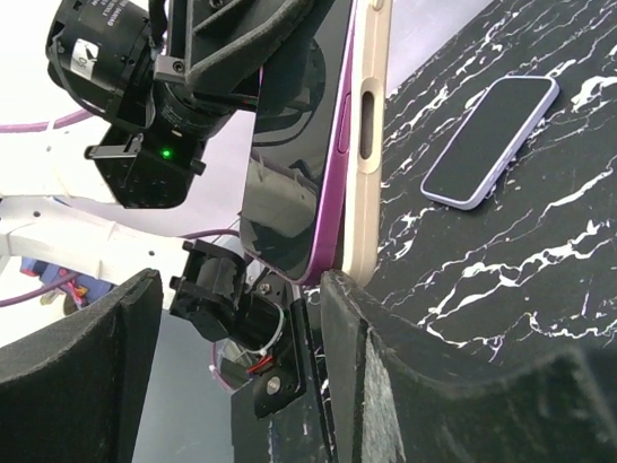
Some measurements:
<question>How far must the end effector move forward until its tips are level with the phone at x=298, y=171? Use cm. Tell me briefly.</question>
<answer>It's 3.3 cm.</answer>
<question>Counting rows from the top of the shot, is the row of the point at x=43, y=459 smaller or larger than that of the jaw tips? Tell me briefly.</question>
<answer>The row number is larger for the point at x=43, y=459.</answer>
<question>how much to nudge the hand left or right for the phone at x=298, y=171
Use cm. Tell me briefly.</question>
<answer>Close to 2.0 cm right.</answer>
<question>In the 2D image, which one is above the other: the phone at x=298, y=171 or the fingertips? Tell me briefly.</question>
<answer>In the 2D image, the phone at x=298, y=171 is above the fingertips.</answer>
